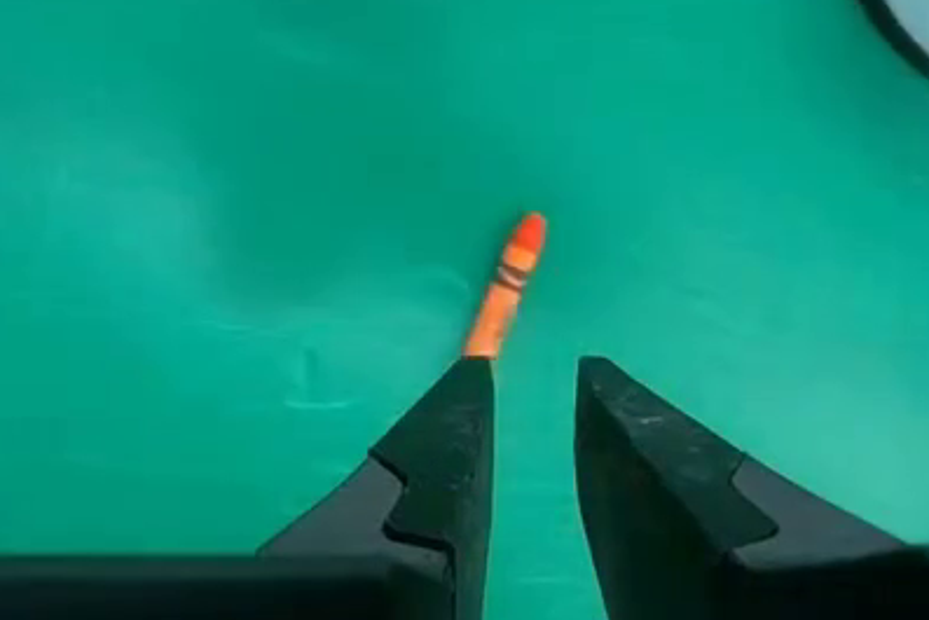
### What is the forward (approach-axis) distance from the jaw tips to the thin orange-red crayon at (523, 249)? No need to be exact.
10 cm

